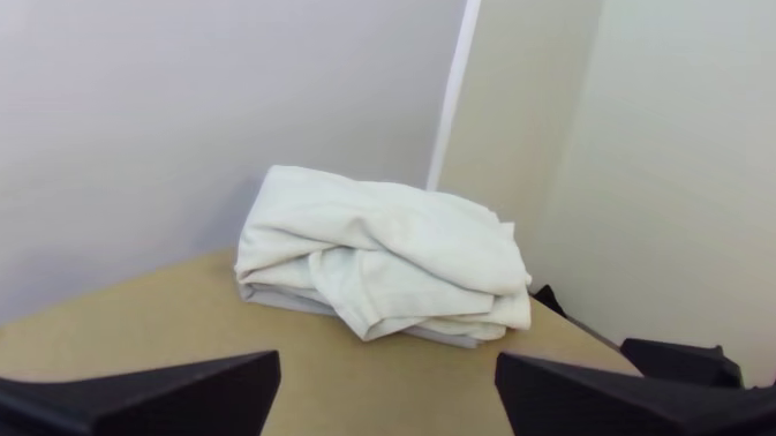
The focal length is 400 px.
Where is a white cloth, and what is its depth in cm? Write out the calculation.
Location: (389, 254)
Opposite edges: (241, 238), (526, 286)
Apparent span = sqrt((526 - 241)^2 + (286 - 238)^2) = 289 px
True span: about 28.9 cm
Distance = focal length * true span / apparent span = 400 * 28.9 / 289 = 40.0 cm
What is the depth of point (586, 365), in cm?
41.8
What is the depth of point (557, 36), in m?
1.02
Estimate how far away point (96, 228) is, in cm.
41.6
